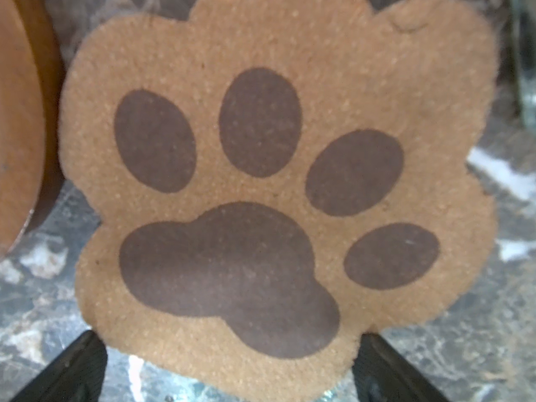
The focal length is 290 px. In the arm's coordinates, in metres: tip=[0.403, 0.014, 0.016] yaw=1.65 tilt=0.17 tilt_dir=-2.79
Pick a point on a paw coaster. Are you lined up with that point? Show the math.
Paw coaster: pixel (269, 131)
Where the gripper would land: (225, 344)
Offset right in the image ≈ 0.011 m
Offset up in the image ≈ 0.066 m
Image right, in the arm's axes = (cos(yaw), sin(yaw)) = (cos(1.65), sin(1.65)) = (-0.079, 0.997)
Image up, in the arm's axes = (-sin(yaw), cos(yaw)) = (-0.997, -0.079)
Move = offset right · image right + offset up · image up = 0.011 · (-0.079, 0.997) + 0.066 · (-0.997, -0.079) = (-0.067, 0.006) m
New position = tip + move = (0.403, 0.014) + (-0.067, 0.006) = (0.336, 0.020) m
Length of the move = √((-0.067)² + 0.006²) = 0.067 m
Lined up (within 0.02 m)? 0.067 ≥ 0.02, so no
